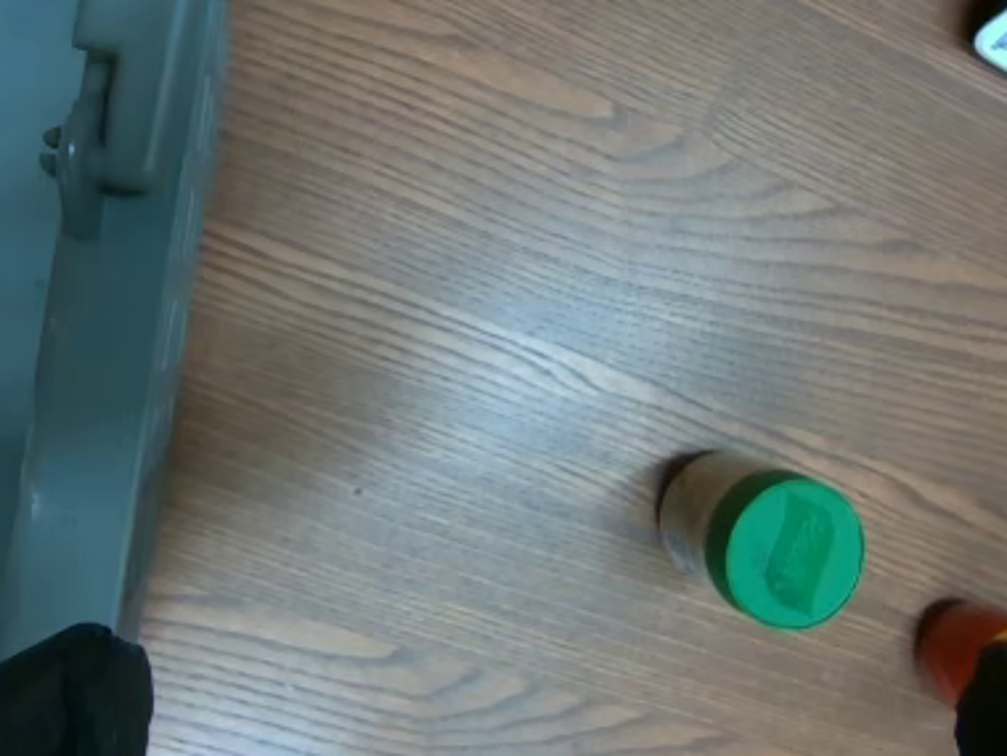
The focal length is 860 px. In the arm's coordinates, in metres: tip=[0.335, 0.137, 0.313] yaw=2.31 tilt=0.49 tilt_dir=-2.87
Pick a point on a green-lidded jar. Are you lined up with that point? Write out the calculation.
Green-lidded jar: pixel (759, 526)
Going straight down, the gripper lands at: (389, 426)
Offset right in the image ≈ 0.147 m
Offset up in the image ≈ -0.036 m
Image right, in the arm's axes = (cos(yaw), sin(yaw)) = (cos(2.31), sin(2.31)) = (-0.674, 0.739)
Image up, in the arm's axes = (-sin(yaw), cos(yaw)) = (-0.739, -0.674)
Move = offset right * image right + offset up * image up = 0.147 * (-0.674, 0.739) + (-0.036) * (-0.739, -0.674) = (-0.072, 0.133) m
Target = tip + move = (0.335, 0.137) + (-0.072, 0.133) = (0.263, 0.270) m
Length of the move = sqrt((-0.072)^2 + 0.133^2) = 0.151 m
Lined up (within 0.02 m)? 0.151 >= 0.02, so no
